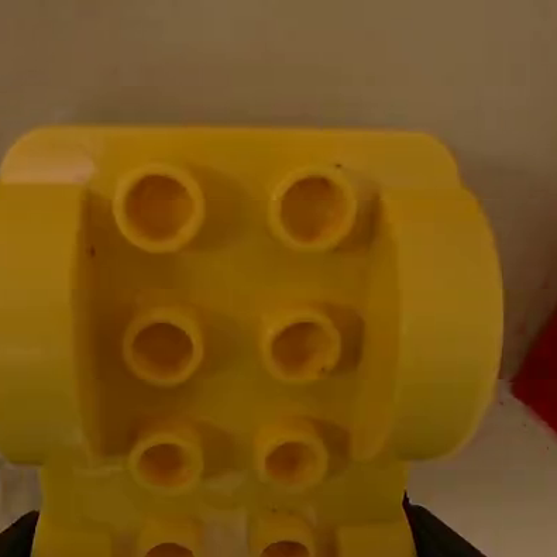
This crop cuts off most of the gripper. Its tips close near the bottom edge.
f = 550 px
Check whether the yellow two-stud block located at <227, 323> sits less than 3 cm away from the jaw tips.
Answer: no
